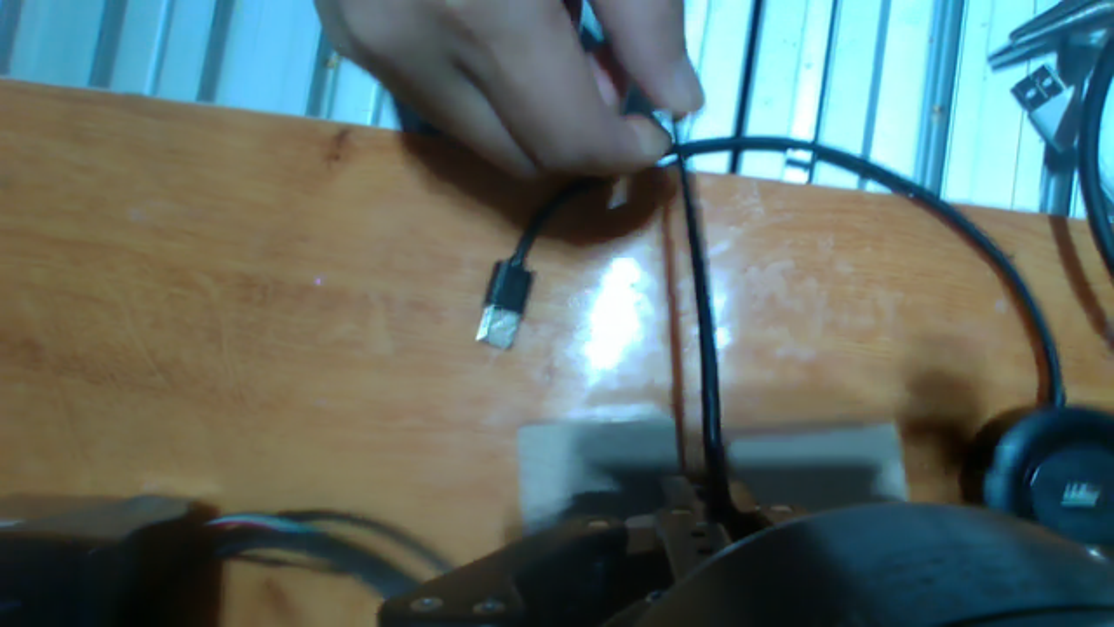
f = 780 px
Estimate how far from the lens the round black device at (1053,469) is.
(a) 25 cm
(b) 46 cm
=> a
